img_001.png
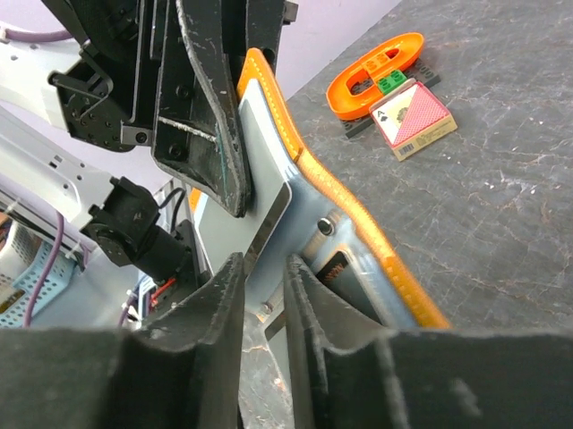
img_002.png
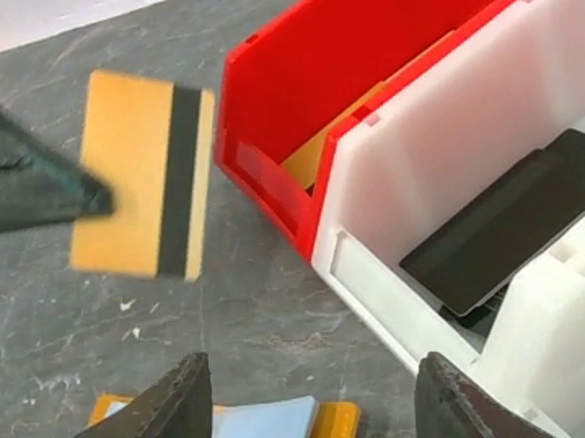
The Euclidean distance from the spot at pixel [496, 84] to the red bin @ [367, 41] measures 4.8 in.
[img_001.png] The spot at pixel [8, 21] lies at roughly 23.1 in from the camera.
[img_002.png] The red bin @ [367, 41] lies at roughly 16.7 in from the camera.
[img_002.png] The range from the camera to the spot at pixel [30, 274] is 19.1 in.
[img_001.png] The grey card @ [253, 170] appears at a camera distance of 5.8 in.
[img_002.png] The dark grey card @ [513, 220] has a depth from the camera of 12.8 in.
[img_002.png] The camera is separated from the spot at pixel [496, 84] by 12.6 in.
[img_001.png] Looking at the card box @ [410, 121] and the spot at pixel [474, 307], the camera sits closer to the spot at pixel [474, 307].
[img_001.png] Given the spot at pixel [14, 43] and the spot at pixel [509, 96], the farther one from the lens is the spot at pixel [509, 96].
